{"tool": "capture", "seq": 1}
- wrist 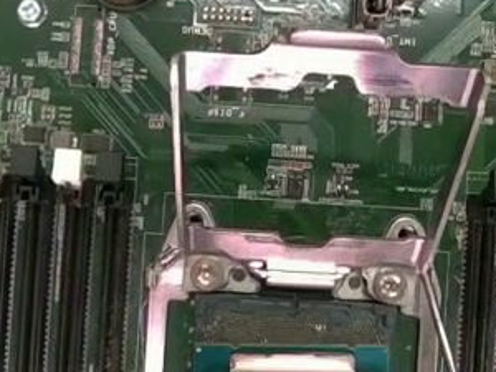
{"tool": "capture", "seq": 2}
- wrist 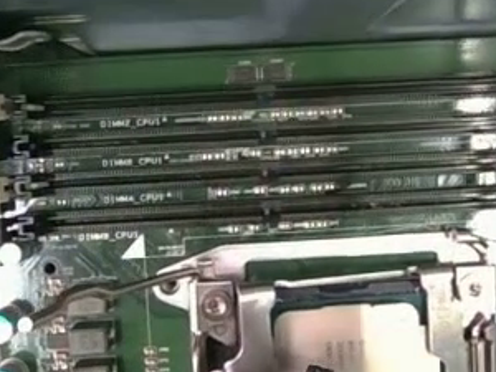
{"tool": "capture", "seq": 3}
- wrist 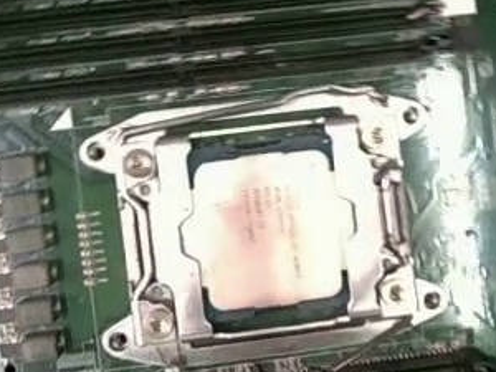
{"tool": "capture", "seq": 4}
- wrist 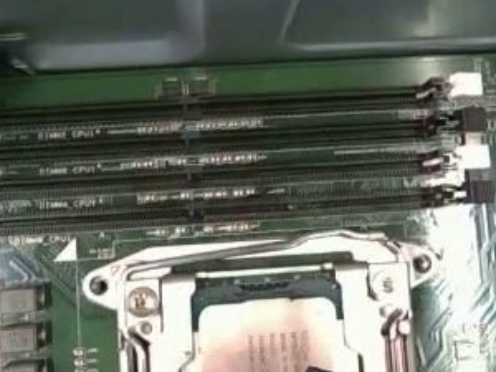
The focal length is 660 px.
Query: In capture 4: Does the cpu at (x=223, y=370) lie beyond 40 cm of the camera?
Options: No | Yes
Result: No
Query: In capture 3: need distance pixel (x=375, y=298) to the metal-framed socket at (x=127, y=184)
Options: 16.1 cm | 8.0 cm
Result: 8.0 cm
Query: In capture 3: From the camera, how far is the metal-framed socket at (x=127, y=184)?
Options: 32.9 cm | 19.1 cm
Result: 19.1 cm
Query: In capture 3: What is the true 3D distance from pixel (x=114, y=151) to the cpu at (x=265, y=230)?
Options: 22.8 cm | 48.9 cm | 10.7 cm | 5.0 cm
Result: 5.0 cm
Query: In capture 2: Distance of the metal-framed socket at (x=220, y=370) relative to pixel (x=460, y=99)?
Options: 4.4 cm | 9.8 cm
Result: 9.8 cm
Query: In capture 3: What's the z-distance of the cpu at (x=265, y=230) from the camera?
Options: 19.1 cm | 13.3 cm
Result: 19.1 cm
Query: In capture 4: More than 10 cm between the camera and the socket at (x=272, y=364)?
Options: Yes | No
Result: Yes
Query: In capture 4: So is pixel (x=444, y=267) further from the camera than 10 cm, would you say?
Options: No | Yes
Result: Yes
